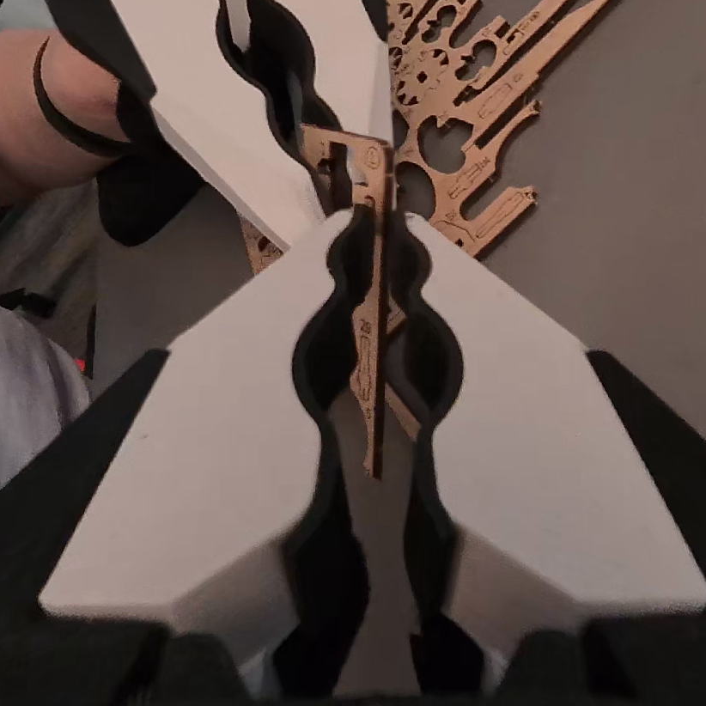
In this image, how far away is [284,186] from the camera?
15.7 cm

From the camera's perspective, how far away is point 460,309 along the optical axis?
103 mm

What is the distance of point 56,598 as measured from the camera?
0.228ft

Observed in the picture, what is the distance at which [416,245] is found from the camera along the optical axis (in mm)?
120

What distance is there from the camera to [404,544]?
0.178 m

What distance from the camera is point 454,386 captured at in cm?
9.1

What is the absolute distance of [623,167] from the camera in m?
0.169

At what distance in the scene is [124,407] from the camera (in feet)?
0.292

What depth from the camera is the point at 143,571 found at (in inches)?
2.80
